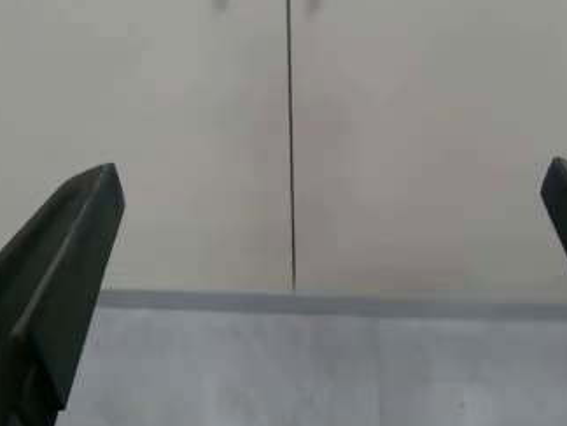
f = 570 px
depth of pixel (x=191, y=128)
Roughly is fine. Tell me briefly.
About 23in from the camera.

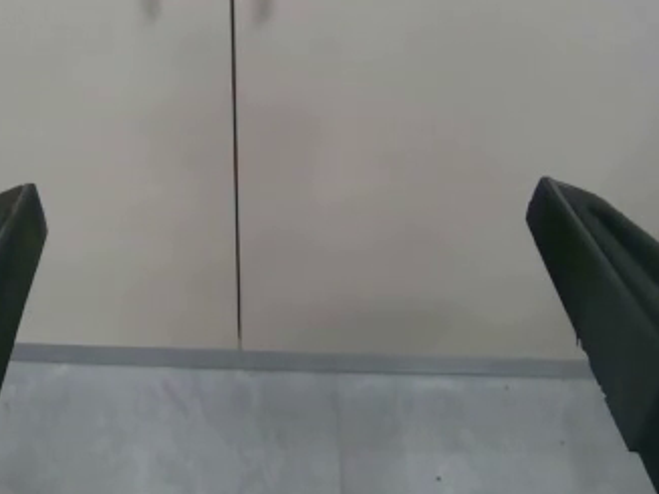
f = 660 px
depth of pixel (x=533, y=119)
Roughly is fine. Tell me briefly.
About 22in from the camera.

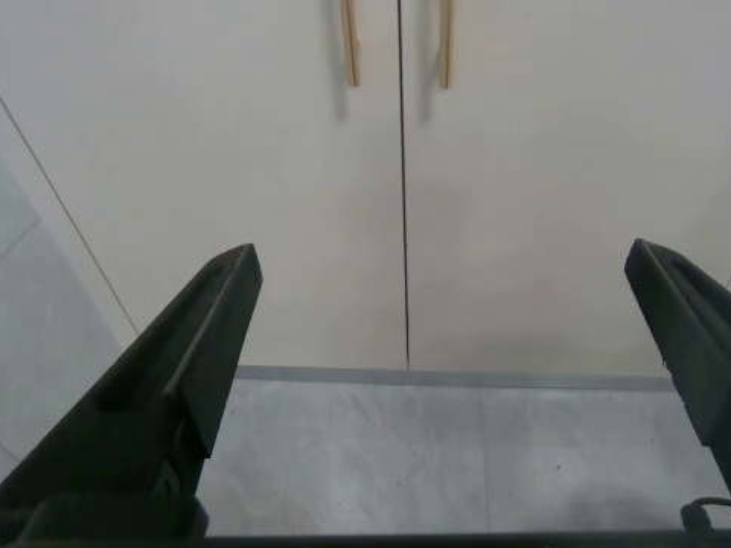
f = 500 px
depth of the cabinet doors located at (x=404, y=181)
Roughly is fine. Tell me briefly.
About 21in from the camera.

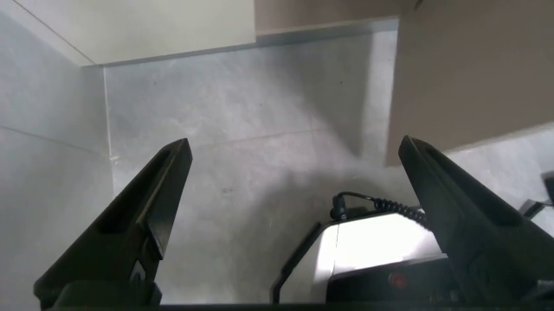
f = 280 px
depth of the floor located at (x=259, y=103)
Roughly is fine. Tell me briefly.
About 31in from the camera.

